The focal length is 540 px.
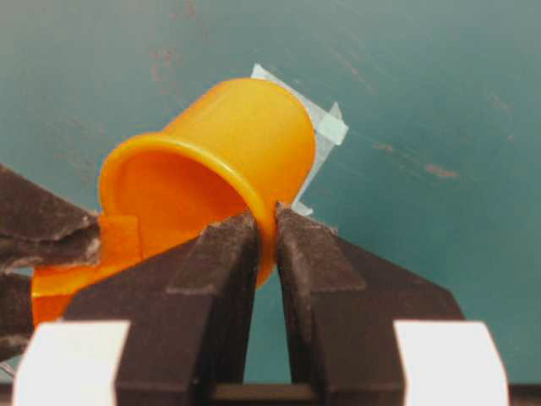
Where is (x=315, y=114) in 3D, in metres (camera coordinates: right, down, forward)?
(0.032, -0.049, 0.314)

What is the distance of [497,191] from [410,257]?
6.3 cm

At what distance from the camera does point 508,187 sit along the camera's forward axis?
28.2 centimetres

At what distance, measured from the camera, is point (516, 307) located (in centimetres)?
30.4

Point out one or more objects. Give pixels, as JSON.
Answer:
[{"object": "cup", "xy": [229, 161]}]

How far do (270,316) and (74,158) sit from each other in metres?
0.18

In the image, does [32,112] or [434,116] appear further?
[32,112]

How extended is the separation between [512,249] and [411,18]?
0.444 ft

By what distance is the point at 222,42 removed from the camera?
31.5cm

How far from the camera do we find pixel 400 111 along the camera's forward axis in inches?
11.52

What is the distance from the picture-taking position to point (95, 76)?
14.13 inches

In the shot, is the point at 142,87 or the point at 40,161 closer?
the point at 142,87

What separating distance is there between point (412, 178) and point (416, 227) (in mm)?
29

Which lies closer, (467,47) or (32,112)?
(467,47)

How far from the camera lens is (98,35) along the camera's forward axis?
1.136 ft

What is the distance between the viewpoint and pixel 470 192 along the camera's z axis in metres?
0.29

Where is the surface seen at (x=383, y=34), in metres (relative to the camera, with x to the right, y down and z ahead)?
(0.065, -0.087, 0.284)

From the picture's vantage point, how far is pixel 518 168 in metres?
0.28
